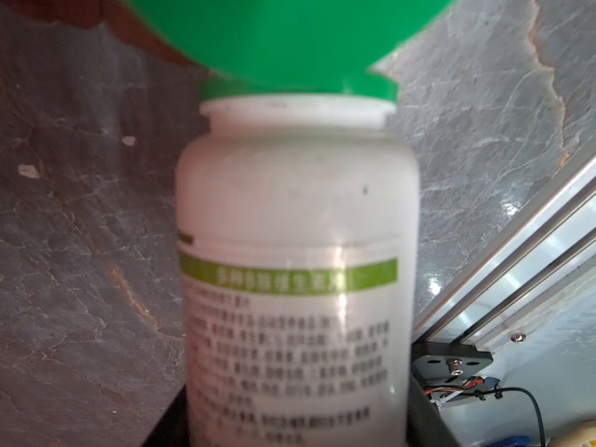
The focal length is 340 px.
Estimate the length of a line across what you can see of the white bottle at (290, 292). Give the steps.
Real size: about 4.3 cm
Edge pixels: (183, 292), (412, 292)
Size in pixels = 412 - 183 = 229 px
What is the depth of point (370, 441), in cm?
6.0
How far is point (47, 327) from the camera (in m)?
0.21
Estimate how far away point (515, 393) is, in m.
0.35
